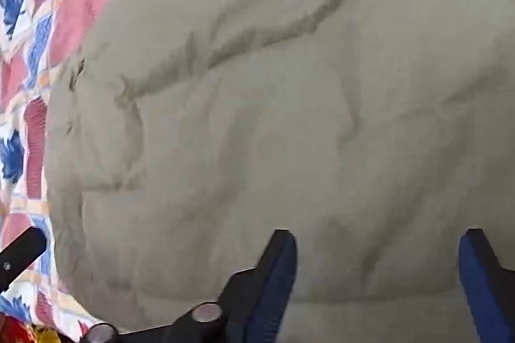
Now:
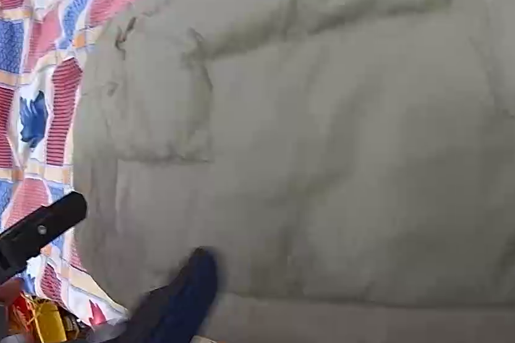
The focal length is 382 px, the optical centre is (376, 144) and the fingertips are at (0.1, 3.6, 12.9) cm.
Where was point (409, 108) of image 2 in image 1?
[283, 129]
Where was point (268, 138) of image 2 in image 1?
[183, 164]
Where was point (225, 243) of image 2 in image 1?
[163, 257]
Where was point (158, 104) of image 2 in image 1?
[103, 140]
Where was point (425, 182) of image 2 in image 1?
[300, 192]
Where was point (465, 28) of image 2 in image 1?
[326, 51]
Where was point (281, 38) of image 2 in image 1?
[187, 75]
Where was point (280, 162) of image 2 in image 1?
[193, 184]
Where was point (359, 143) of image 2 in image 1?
[247, 162]
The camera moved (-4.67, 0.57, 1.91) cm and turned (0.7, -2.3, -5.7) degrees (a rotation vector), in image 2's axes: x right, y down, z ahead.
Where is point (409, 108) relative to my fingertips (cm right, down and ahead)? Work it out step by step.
Match in image 1: (283, 129)
Lens distortion: small
With the camera's turn undone = (283, 129) rotated by (-0.7, 2.3, 5.7) degrees = (301, 125)
Parallax in x = 301 − 409 = -108 px
Pixels from centre = 301 − 376 = -75 px
Depth = (focal length × move right − pixels from centre × move ahead) ÷ parallax = (382 × (-4.67) − (-75) × 1.91) ÷ (-108) = (-1783.94 − (-143.25)) ÷ (-108) = -1640.69 ÷ (-108) = 15.2 cm
Right of the camera = (x − centre x) × depth ÷ focal length = (409 − 376) × 15.2 ÷ 382 = 1.3 cm
Down from the camera = (y − centre y) × depth ÷ focal length = (108 − 144) × 15.2 ÷ 382 = -1.4 cm
From the fingertips = (right, down, depth) − fingertips = (1.3, -1.4, 15.2) − (0.1, 3.6, 12.9) = (1.2, -5.0, 2.3) cm
Between the fingers? no
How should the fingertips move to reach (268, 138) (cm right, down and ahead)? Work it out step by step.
Match in image 1: (183, 164)
Lens distortion: too large to triangulate
Depth by eye ≈ 17.0 cm
Right of the camera = (x − centre x) × depth ÷ focal length = (268 − 376) × 17.0 ÷ 382 = -4.8 cm
Down from the camera = (y − centre y) × depth ÷ focal length = (138 − 144) × 17.0 ÷ 382 = -0.3 cm
From the fingertips = (right, down, depth) − fingertips = (-4.8, -0.3, 17.0) − (0.1, 3.6, 12.9) = (-4.9, -3.9, 4.1) cm
Between the fingers? no
